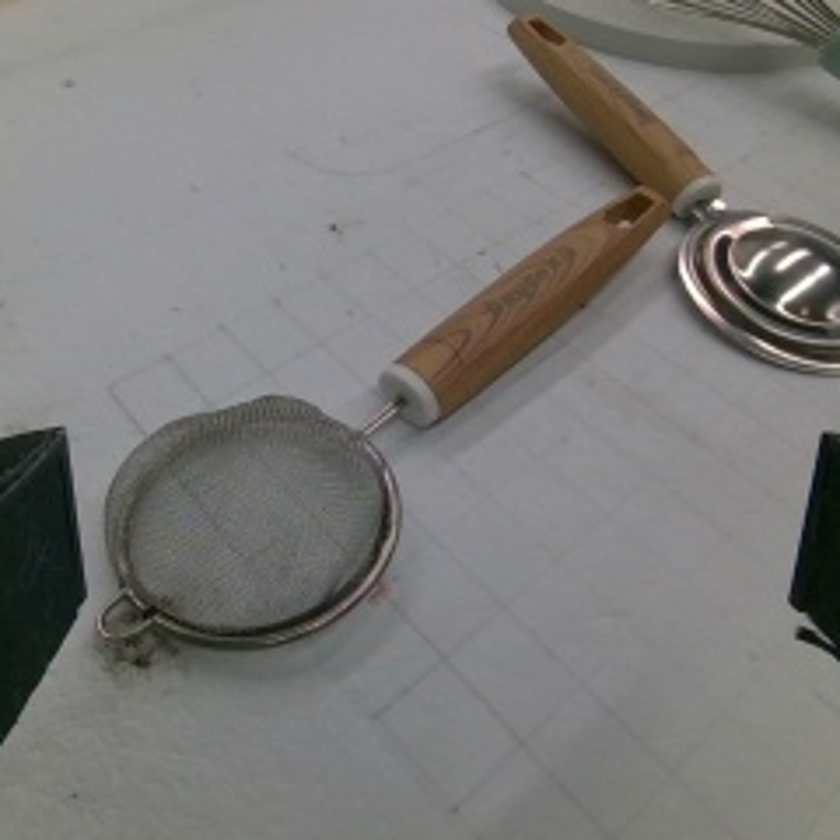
The depth of the wooden handle near <488, 337> is 20.9 cm.
A gripper closing on the wooden handle near <488, 337> needs an opening of about 2.2 cm.
Relative to the camera, the scoop near <796, 295> sits at a depth of 24.5 cm.
Seen from the camera, the small sieve near <253, 502> lies at a depth of 19.6 cm.
